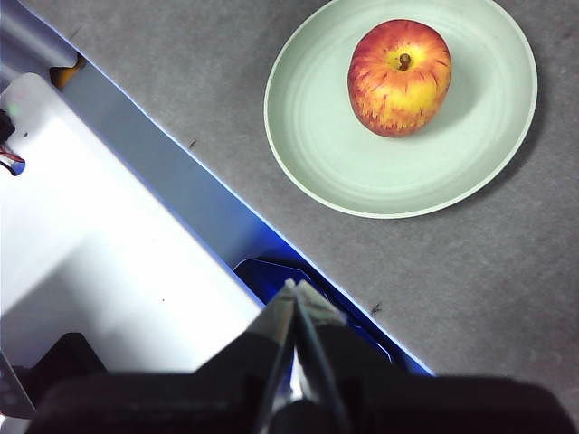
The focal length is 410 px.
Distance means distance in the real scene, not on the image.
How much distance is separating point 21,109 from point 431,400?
0.536m

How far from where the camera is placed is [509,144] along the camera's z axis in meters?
0.281

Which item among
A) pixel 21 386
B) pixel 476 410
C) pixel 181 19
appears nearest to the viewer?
pixel 476 410

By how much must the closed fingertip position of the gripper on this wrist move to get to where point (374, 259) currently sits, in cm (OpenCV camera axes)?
(5.9, 0.7, 17.2)

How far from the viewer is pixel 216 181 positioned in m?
0.366

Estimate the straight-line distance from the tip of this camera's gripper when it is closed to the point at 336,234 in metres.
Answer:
0.188

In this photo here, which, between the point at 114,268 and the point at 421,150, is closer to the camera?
the point at 421,150

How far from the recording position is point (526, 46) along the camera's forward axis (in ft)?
0.948

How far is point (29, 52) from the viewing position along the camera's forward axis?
132.1cm

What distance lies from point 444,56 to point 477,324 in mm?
178

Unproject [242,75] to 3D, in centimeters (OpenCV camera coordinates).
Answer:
(-5.1, -13.1, 38.0)

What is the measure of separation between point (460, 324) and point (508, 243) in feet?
0.213

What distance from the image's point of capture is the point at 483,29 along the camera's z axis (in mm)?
312

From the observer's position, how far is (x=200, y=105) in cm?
38.4

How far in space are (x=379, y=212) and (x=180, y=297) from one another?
184mm

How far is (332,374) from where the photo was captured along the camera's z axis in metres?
0.079

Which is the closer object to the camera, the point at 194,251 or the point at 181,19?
the point at 194,251

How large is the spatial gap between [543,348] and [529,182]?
0.112m

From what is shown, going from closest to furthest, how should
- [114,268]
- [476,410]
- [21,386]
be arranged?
[476,410], [21,386], [114,268]

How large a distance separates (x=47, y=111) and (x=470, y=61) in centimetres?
42.5

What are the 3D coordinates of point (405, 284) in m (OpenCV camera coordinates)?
(0.079, 0.050, 0.295)

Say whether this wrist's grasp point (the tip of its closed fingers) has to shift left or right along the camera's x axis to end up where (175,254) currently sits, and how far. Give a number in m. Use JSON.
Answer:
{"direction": "left", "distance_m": 0.108}

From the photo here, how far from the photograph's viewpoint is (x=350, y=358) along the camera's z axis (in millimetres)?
86

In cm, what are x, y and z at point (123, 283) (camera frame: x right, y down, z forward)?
(-15.6, 6.1, 37.0)

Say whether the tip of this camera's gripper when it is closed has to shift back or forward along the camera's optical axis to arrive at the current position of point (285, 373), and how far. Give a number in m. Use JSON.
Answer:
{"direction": "back", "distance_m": 0.027}

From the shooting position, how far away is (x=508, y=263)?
28.0 cm

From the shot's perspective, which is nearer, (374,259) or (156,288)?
(374,259)
